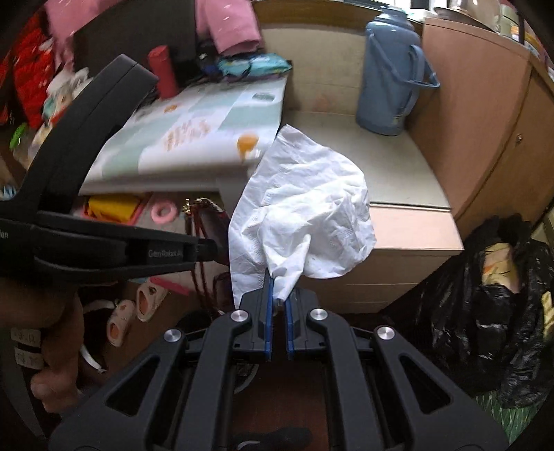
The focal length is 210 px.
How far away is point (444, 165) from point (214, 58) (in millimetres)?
639

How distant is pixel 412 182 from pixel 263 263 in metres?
0.427

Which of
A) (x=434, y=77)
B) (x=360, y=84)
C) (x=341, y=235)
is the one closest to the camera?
(x=341, y=235)

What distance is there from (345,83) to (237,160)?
544mm

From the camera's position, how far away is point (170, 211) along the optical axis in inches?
17.76

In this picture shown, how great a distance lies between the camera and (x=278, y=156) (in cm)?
16.3

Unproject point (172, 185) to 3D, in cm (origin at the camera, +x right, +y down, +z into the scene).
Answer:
(-16.3, -5.8, 30.2)

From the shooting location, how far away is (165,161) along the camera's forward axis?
25.1 cm

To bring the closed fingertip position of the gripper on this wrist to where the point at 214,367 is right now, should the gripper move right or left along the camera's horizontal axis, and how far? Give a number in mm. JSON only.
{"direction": "left", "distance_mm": 20}

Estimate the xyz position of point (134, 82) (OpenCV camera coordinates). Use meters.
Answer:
(-0.067, -0.066, 0.067)

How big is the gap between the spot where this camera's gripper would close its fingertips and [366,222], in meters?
0.067

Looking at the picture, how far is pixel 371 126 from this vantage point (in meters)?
0.510

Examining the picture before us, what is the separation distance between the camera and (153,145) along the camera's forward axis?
0.915 ft

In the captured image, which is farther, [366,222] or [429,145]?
[429,145]

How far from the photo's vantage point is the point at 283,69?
44.0 cm

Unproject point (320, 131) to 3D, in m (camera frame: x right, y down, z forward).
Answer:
(0.114, -0.243, 0.524)

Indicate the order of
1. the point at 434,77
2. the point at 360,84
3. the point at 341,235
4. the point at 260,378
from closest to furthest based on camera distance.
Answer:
the point at 341,235 < the point at 434,77 < the point at 360,84 < the point at 260,378

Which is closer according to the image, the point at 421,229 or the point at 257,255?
the point at 257,255

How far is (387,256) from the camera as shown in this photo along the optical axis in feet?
1.154

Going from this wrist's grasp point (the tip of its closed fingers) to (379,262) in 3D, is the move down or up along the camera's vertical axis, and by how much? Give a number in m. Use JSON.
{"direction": "down", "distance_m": 0.039}

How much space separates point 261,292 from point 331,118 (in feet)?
2.009

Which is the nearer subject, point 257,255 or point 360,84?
point 257,255

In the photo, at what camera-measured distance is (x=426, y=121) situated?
43.0cm

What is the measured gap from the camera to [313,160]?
0.160m

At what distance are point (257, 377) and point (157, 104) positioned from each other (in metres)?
0.962

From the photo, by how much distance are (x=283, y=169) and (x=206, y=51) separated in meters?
0.534

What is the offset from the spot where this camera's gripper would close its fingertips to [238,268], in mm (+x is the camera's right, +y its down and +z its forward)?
(-26, -8, 2)
